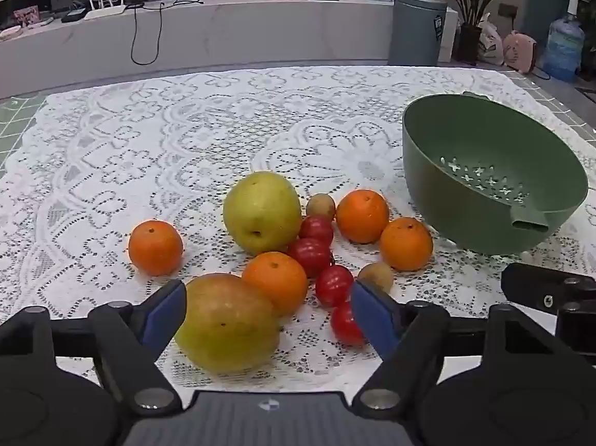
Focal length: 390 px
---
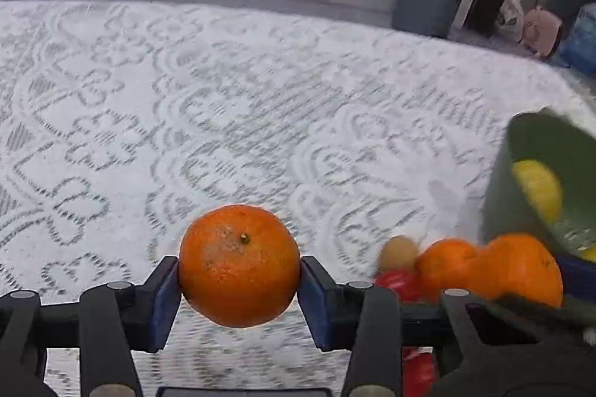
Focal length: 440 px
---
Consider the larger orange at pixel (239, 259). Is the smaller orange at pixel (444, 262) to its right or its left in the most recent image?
right
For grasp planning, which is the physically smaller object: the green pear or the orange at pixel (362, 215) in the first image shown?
the orange
